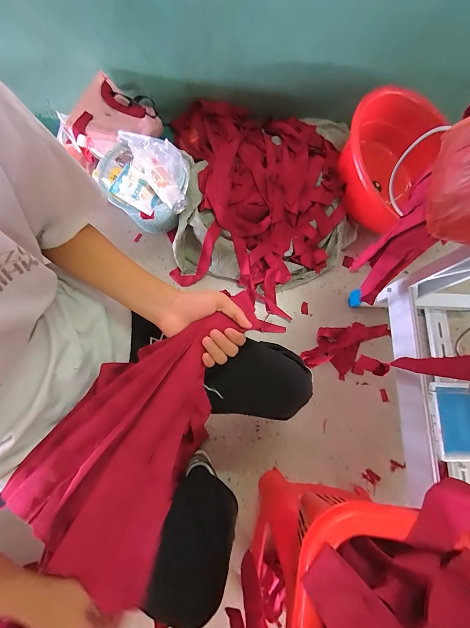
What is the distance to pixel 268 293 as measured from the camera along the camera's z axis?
3.557 ft

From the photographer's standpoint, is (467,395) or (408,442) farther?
(467,395)

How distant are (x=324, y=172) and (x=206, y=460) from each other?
1.045 m

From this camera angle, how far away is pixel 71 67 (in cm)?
94.4

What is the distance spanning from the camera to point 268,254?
1.044 metres

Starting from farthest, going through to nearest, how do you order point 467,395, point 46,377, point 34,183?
point 467,395, point 46,377, point 34,183

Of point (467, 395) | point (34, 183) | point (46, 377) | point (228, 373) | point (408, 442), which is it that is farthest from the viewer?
point (467, 395)

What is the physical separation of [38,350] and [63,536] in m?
0.248

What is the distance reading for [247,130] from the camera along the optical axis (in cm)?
107.9

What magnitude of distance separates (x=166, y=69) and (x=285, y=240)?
0.787m

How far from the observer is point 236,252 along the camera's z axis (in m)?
1.040

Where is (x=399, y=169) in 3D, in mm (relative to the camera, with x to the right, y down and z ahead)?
(640, -562, 1075)

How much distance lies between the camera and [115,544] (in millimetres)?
374

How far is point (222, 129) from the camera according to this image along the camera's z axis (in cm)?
106.2

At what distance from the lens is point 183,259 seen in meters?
1.095

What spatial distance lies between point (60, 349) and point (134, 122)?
98.9cm

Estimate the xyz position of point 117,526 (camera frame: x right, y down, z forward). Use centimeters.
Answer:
(-15.6, 28.1, 38.4)

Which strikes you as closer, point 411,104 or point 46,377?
point 46,377

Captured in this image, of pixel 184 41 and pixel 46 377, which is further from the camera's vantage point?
pixel 184 41

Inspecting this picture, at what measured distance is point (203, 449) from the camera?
94.5 cm

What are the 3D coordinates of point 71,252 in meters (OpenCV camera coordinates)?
(-0.236, -0.090, 0.404)

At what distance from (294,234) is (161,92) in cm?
78.4

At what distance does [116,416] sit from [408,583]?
0.405m
